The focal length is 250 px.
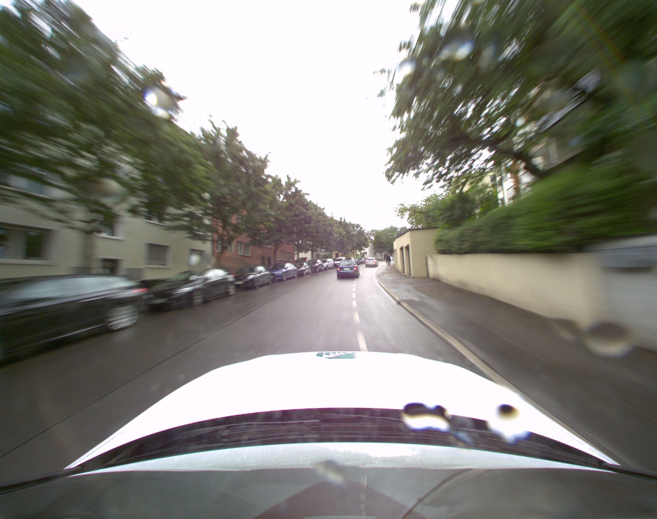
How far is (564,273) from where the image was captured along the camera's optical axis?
184 inches

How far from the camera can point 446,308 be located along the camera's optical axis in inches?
256

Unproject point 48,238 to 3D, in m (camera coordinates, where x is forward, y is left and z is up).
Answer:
(11.89, 13.79, 0.92)

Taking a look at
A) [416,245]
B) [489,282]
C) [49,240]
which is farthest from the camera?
[416,245]

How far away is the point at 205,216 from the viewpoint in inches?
687

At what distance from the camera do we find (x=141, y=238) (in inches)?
579

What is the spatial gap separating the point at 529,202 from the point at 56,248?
671 inches

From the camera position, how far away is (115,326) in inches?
237

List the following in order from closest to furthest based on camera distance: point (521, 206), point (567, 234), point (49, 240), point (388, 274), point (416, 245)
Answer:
point (567, 234) → point (521, 206) → point (49, 240) → point (416, 245) → point (388, 274)

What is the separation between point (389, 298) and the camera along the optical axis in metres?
9.53

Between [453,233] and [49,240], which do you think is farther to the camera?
[49,240]

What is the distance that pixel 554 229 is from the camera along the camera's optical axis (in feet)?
15.0

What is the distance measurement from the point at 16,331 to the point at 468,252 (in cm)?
1154

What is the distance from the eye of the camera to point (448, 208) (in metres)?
11.1

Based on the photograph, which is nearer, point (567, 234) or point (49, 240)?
point (567, 234)

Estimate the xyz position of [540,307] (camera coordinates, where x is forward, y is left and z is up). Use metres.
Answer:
(5.43, -4.58, -1.09)

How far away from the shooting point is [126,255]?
13737mm

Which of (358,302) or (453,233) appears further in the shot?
(453,233)

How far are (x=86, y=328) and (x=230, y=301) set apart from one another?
16.0 ft

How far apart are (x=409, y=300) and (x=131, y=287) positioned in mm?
8141

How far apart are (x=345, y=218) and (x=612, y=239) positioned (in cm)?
5350

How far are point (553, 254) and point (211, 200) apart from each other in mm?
14079

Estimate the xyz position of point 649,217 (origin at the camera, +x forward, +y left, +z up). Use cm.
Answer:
(398, -511, 64)
